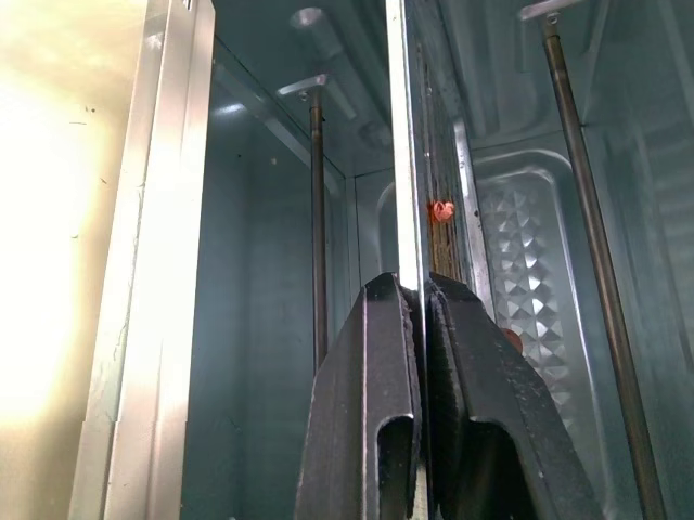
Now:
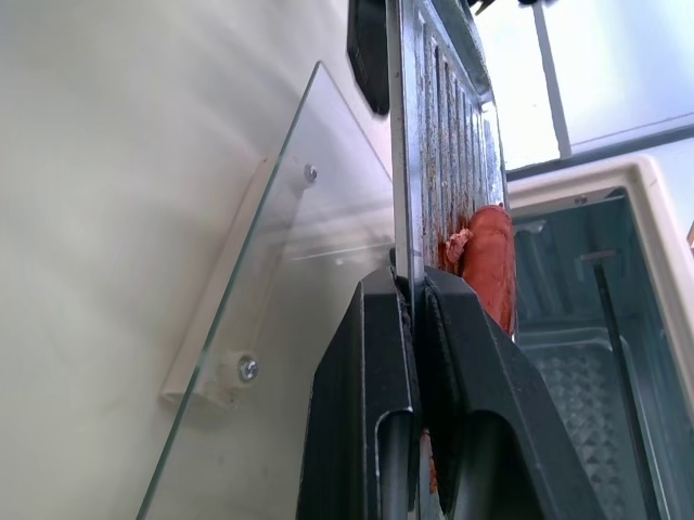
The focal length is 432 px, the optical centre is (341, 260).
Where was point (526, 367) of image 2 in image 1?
on the gripper
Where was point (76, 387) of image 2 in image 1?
out of view
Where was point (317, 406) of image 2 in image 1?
on the gripper
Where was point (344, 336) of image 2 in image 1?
on the gripper
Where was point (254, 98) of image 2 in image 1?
out of view
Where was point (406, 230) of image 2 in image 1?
moved
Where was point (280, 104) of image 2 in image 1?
out of view
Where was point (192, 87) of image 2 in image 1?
out of view
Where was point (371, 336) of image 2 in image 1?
on the gripper
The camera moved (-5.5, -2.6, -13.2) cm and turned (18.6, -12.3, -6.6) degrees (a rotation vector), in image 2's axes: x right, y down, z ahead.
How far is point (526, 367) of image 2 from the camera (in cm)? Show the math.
Same point in image 1: it moves with the camera, so can't triangulate
Depth ≈ 6.5 cm
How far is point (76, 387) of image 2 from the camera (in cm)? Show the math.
Same point in image 1: out of view, so can't triangulate
Depth ≈ 14.0 cm
